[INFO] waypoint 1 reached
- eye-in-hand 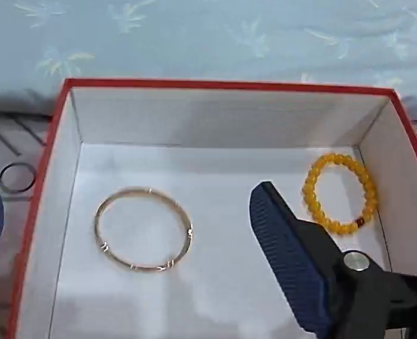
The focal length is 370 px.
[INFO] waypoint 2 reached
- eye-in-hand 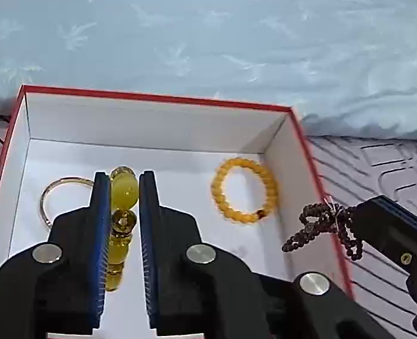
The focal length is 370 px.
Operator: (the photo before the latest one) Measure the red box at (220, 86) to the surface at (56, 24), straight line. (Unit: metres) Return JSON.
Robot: {"answer_m": 0.153}
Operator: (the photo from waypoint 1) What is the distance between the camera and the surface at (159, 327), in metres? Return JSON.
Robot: {"answer_m": 0.197}
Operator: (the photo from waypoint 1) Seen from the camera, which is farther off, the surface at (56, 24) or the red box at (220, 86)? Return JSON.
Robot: {"answer": "surface at (56, 24)"}
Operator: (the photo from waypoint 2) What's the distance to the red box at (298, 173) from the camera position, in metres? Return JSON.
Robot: {"answer_m": 0.303}
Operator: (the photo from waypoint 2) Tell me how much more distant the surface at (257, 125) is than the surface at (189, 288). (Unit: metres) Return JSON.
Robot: {"answer_m": 0.247}
